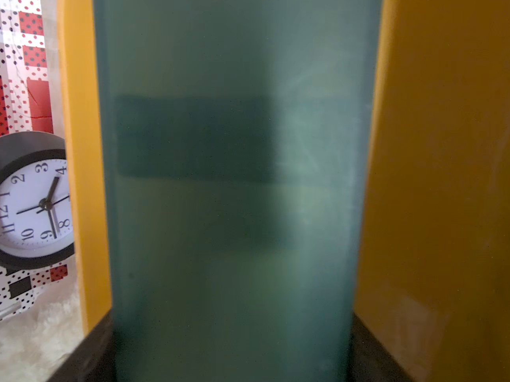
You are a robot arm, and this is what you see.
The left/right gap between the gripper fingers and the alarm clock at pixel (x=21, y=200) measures 0.139 m left.
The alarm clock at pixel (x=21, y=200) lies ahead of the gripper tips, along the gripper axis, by 0.088 m.
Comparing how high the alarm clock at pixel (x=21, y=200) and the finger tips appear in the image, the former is higher.
